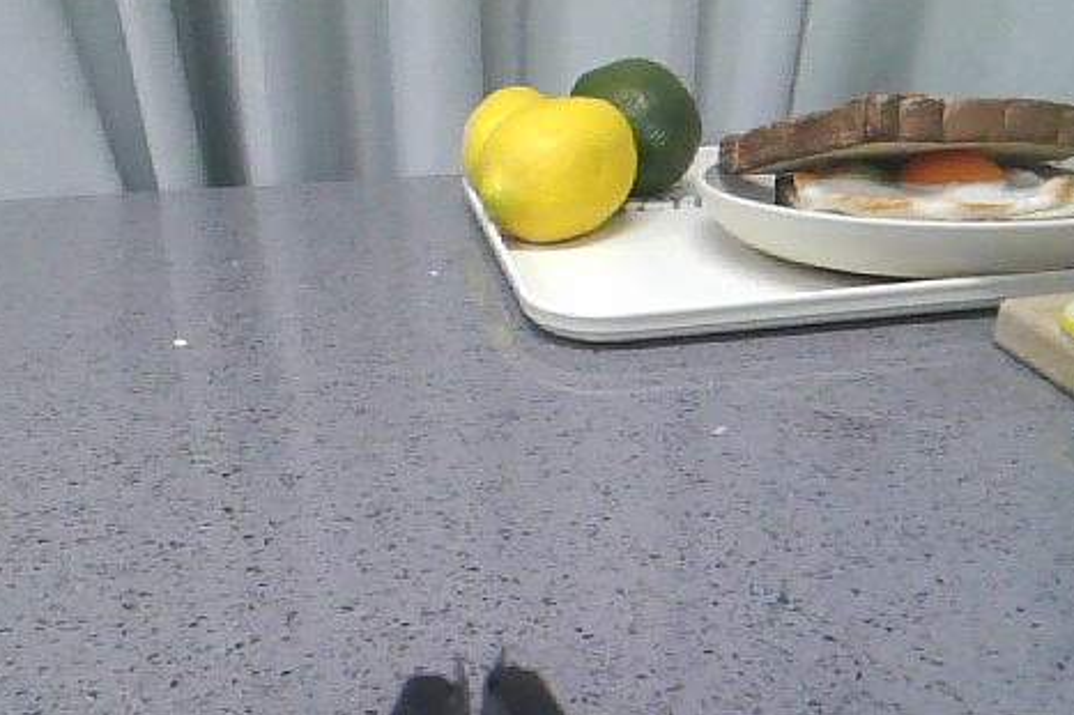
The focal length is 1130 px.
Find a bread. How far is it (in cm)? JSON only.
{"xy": [881, 125], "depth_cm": 43.8}
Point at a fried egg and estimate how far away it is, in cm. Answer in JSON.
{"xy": [941, 182], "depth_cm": 47.4}
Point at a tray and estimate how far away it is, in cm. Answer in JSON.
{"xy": [656, 274], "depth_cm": 48.2}
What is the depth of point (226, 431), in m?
0.36
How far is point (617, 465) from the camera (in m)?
0.33
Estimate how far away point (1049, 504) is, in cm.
29.6
